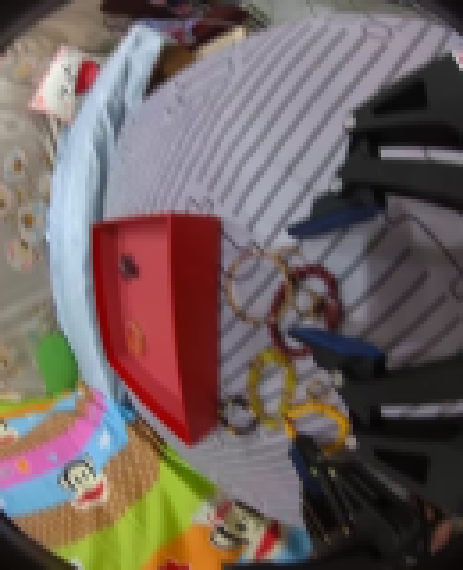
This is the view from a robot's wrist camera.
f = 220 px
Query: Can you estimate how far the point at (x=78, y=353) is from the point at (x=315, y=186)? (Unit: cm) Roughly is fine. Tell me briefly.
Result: About 93 cm.
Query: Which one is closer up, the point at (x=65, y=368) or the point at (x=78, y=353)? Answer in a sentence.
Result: The point at (x=78, y=353) is closer to the camera.
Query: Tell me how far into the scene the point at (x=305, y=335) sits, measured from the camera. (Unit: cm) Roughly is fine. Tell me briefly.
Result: Maybe 11 cm.
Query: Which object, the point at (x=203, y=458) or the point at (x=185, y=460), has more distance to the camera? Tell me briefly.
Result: The point at (x=185, y=460), I'd say.
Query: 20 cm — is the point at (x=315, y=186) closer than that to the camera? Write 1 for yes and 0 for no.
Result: 1
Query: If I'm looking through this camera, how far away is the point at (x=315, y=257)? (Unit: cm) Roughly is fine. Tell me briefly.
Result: Estimated at 14 cm.
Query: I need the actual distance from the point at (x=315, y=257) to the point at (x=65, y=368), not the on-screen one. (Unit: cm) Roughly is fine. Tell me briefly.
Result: 121 cm
